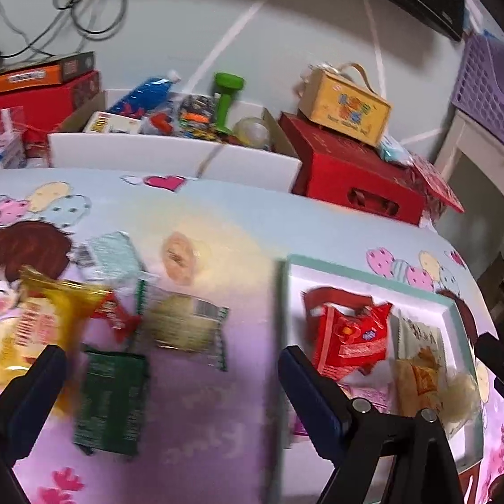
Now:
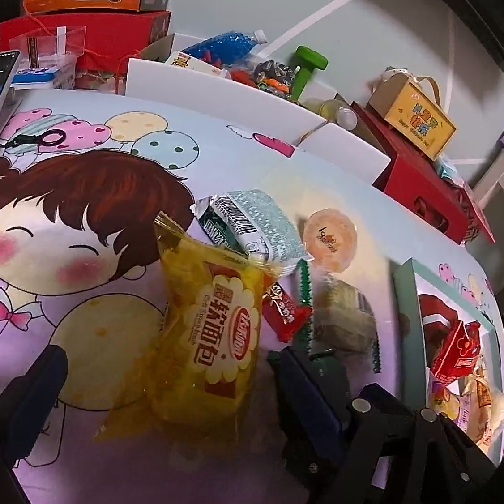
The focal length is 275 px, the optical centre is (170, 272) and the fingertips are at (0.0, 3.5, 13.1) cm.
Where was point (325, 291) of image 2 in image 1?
[157, 303]
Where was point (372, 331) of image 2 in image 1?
[212, 333]
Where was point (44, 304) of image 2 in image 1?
out of view
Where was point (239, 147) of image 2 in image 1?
[128, 193]
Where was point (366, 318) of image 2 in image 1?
[205, 322]
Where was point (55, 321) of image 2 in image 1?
out of view
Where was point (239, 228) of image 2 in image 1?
[84, 264]
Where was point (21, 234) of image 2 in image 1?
out of view
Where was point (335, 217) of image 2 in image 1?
[177, 239]
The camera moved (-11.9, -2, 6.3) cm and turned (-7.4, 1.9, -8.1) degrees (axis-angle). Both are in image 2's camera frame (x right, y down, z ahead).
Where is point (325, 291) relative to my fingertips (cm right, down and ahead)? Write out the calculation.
In image 1: (157, 303)
Lens distortion: too large to triangulate
Depth ≈ 16.2 cm
Right of the camera ≈ 10.3 cm
Down from the camera ≈ 1.2 cm
Offset = (right, down, depth) − fingertips = (10.3, 1.2, 16.2) − (0.0, 3.5, 13.1) = (10.3, -2.3, 3.1) cm
Is that point where the fingertips would close? no
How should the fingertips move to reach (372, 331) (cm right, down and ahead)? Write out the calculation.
In image 1: (212, 333)
Lens distortion: too large to triangulate
Depth ≈ 15.2 cm
Right of the camera ≈ 14.1 cm
Down from the camera ≈ 4.1 cm
Offset = (right, down, depth) − fingertips = (14.1, 4.1, 15.2) − (0.0, 3.5, 13.1) = (14.1, 0.6, 2.1) cm
Is that point where the fingertips would close? no
